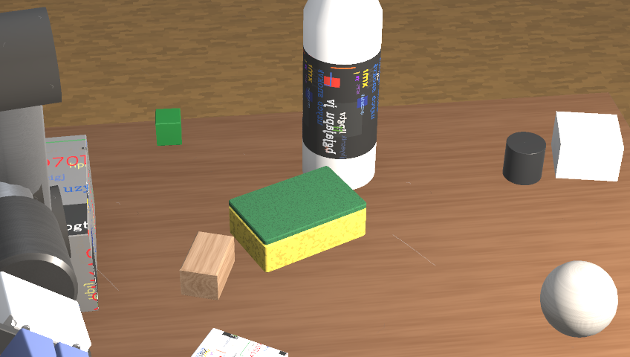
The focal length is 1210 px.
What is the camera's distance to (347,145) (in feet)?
3.944

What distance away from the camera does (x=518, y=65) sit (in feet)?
9.214

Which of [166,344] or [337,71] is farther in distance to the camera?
[337,71]

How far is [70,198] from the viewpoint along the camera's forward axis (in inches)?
42.28

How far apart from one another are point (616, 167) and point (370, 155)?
25.5 centimetres

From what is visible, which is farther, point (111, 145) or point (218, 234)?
point (111, 145)

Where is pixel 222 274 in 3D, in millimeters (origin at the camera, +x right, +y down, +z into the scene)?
(-84, 88, 1101)

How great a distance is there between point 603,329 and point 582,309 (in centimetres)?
6.3

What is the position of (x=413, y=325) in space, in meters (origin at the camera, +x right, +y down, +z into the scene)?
(0.088, 0.131, 1.077)

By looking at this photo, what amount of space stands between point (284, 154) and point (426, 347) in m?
0.317

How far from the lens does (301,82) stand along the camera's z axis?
8.971 feet

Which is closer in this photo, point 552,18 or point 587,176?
point 587,176

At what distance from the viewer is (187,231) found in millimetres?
1180

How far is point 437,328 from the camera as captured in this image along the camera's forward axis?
1.074 metres

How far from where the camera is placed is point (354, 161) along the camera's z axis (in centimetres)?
121.6

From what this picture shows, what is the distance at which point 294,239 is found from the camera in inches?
44.30

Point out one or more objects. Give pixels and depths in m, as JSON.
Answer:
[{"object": "ball", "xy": [579, 299], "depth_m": 1.025}, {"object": "block", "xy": [207, 265], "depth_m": 1.090}]

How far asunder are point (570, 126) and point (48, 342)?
73.3 cm
